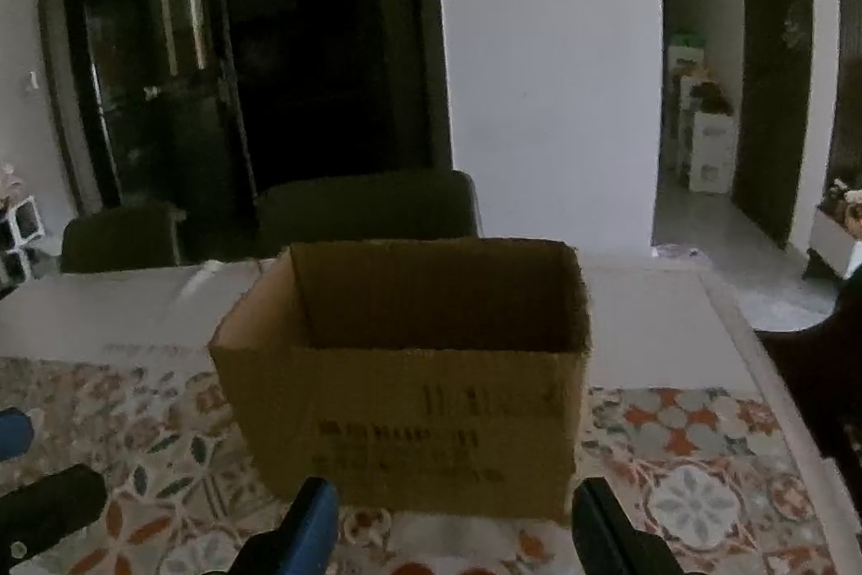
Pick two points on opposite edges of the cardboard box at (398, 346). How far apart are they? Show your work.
True span ~ 20.1 cm
Edge pixels: (388, 508), (405, 242)
Span in pixels = sqrt((405 - 388)**2 + (508 - 242)**2) = 267 px
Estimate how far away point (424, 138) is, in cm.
143.6
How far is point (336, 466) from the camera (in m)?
0.333
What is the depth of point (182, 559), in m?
0.322
